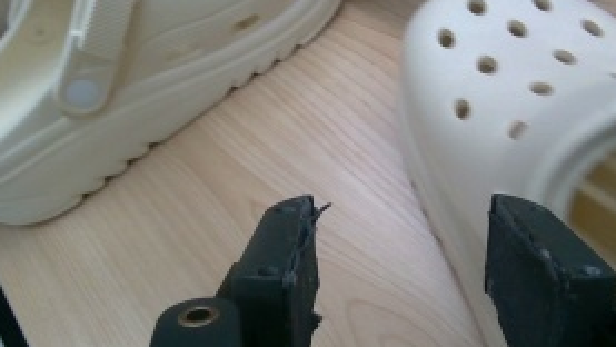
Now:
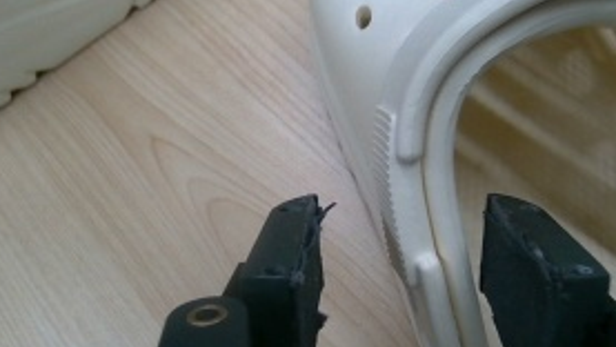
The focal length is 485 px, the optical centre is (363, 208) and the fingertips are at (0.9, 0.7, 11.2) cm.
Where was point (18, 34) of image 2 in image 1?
[140, 113]
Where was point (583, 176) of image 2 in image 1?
out of view
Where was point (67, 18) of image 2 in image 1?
[179, 99]
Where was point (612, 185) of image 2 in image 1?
out of view
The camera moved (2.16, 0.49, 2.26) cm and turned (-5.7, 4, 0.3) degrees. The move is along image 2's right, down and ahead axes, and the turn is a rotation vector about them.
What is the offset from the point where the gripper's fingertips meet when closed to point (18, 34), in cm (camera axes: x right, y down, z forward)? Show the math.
Same point in image 1: (140, 113)
Lens distortion: small
Corrected for the turn = (140, 113) rotated by (5.7, -4, -0.3) degrees = (90, 59)
Shift in x = 90 - 18 = 72 px
Pixels from centre = 90 - 363 = -273 px
Depth = (focal length · move right - pixels from centre · move ahead) / shift = (485 · 2.16 - (-273) · 2.26) / 72 = (1047.6 - (-616.98)) / 72 = 1664.58 / 72 = 23.1 cm
Right of the camera ≈ -16.6 cm
Down from the camera ≈ -8.4 cm
From the fingertips = (right, down, depth) - fingertips = (-16.6, -8.4, 23.1) - (0.9, 0.7, 11.2) = (-17.5, -9.1, 11.9) cm
Between the fingers? no
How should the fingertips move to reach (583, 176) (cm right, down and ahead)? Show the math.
Same point in image 1: out of view, so can't triangulate
Estimated depth ≈ 17.2 cm
Right of the camera = (x - centre x) · depth / focal length = (583 - 363) · 17.2 / 485 = 7.8 cm
Down from the camera = (y - centre y) · depth / focal length = (176 - 208) · 17.2 / 485 = -1.1 cm
From the fingertips = (right, down, depth) - fingertips = (7.8, -1.1, 17.2) - (0.9, 0.7, 11.2) = (6.9, -1.8, 6.0) cm
Between the fingers? no
